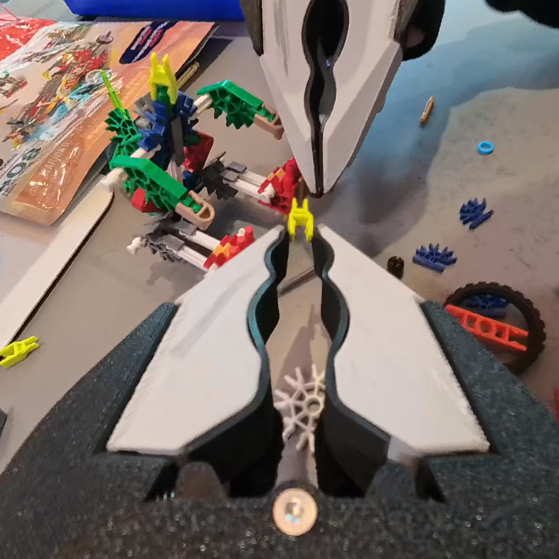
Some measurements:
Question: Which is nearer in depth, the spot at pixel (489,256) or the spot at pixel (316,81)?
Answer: spot at pixel (316,81)

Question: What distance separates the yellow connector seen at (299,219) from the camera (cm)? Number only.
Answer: 14.6

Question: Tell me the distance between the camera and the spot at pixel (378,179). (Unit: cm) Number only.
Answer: 23.9

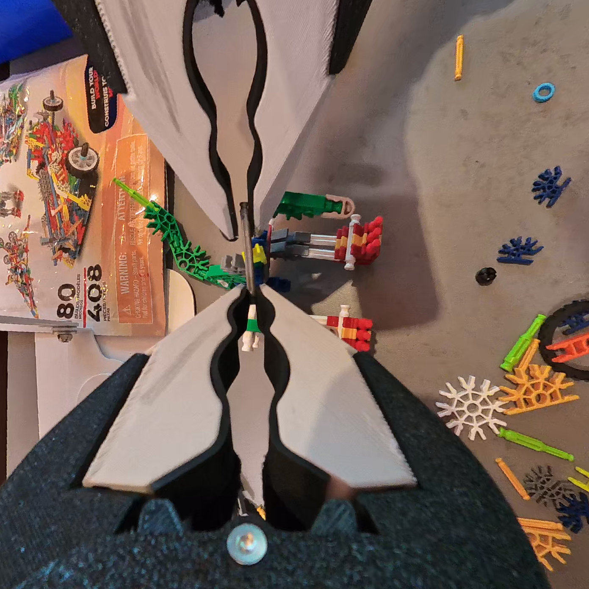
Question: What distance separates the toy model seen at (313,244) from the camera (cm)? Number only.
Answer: 23.8

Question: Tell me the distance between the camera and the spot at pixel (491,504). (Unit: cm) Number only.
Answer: 6.2

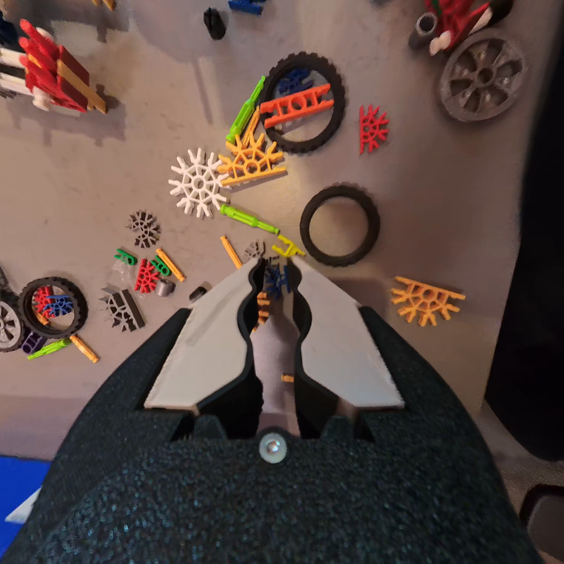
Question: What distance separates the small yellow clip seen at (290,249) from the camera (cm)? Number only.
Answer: 15.2

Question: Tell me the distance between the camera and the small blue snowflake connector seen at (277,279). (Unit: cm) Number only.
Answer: 15.7

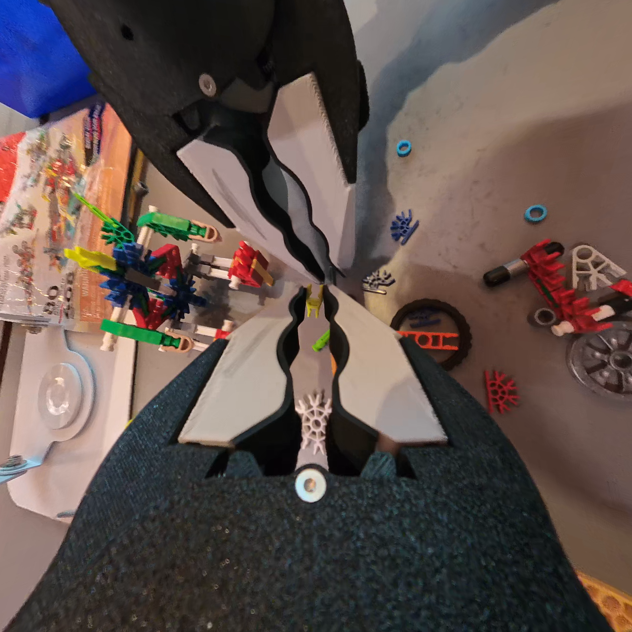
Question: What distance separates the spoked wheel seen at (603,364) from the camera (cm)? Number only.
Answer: 13.2

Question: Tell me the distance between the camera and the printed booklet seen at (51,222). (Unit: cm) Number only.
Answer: 30.1

